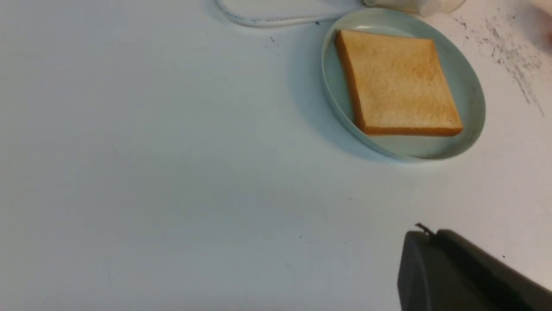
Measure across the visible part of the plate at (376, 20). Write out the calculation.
Actual size ≈ 17.8 cm
Edges: (326, 37), (477, 138)
Apparent size = √((477 - 326)² + (138 - 37)²) = 182 px
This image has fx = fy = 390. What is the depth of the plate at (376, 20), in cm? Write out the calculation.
Depth = focal length · actual size / apparent size = 390 · 17.8 / 182 = 38.1 cm
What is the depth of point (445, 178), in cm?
37.6
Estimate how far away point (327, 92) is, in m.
0.362
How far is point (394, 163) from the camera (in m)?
0.364
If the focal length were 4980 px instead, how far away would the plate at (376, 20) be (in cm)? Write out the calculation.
Depth = focal length · actual size / apparent size = 4980 · 17.8 / 182 = 487.1 cm
